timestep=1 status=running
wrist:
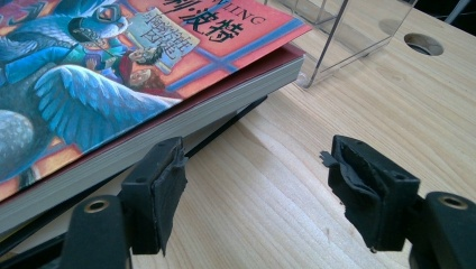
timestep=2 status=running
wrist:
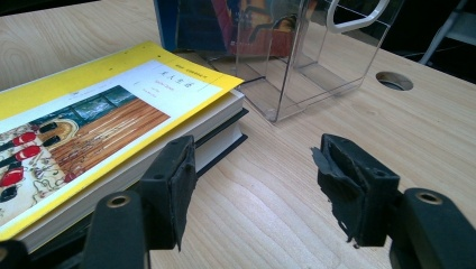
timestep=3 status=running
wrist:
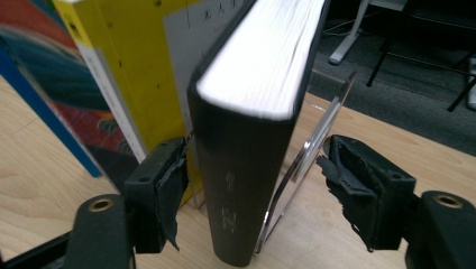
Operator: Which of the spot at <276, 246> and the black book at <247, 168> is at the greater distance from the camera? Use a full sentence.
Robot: Of the spot at <276, 246> and the black book at <247, 168>, the more remote from the camera is the spot at <276, 246>.
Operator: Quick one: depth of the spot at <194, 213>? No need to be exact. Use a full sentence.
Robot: The range from the camera to the spot at <194, 213> is 11 inches.
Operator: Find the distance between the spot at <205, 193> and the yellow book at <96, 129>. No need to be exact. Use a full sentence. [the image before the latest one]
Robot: Going straight from the spot at <205, 193> to the yellow book at <96, 129> covers 4 inches.
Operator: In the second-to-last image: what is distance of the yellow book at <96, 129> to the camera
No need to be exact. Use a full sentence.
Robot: Along the camera's viewing axis, the yellow book at <96, 129> is 7 inches out.
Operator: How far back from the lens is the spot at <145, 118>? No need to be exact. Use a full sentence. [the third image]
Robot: The photo places the spot at <145, 118> at a depth of 6 inches.
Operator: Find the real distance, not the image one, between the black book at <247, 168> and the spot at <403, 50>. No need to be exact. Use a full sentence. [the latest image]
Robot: The Euclidean distance from the black book at <247, 168> to the spot at <403, 50> measures 79 inches.
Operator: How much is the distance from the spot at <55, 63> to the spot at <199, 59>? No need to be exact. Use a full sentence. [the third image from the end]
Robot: The segment joining the spot at <55, 63> and the spot at <199, 59> has a length of 3 inches.
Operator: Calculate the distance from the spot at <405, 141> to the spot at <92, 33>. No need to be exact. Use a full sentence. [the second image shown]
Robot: A straight line from the spot at <405, 141> to the spot at <92, 33> would be 19 inches long.
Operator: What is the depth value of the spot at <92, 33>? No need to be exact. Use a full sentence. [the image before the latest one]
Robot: Judging by eye, the spot at <92, 33> is 16 inches from the camera.
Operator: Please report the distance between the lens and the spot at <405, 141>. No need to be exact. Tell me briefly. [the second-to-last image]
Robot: The spot at <405, 141> is at a depth of 10 inches.
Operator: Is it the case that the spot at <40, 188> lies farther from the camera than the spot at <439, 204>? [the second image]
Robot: yes
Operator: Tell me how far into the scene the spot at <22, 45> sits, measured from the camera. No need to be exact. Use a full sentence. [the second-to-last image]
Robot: The estimated depth of the spot at <22, 45> from the camera is 14 inches.
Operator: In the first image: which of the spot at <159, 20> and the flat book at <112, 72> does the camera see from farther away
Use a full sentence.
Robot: Between the spot at <159, 20> and the flat book at <112, 72>, the object deeper in the scene is the spot at <159, 20>.
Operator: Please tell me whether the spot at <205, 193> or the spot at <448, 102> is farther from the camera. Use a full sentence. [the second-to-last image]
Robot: Of the spot at <205, 193> and the spot at <448, 102>, the more remote from the camera is the spot at <448, 102>.
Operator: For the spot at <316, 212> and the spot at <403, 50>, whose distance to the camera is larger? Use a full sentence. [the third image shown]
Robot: Of the spot at <316, 212> and the spot at <403, 50>, the one farther from the camera is the spot at <403, 50>.
